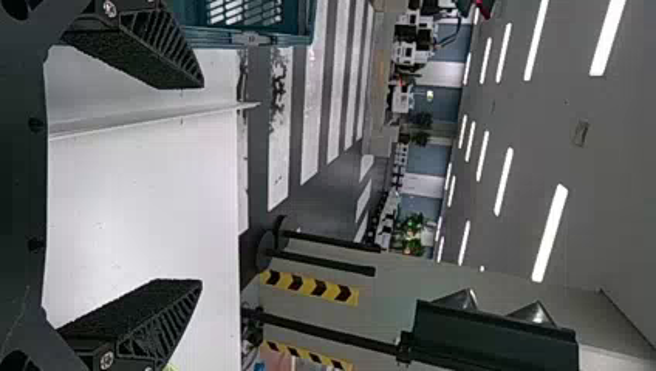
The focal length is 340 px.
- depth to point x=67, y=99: 30cm
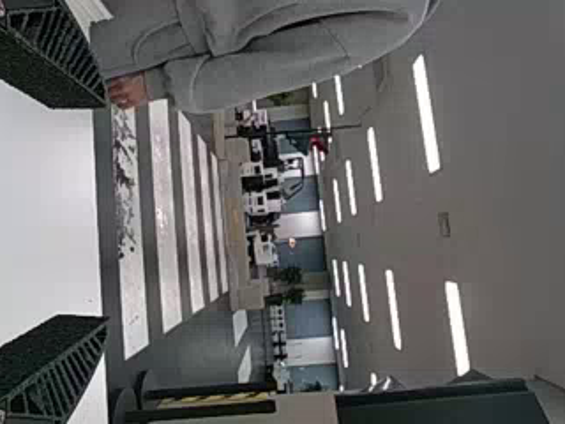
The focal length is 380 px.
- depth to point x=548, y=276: 261cm
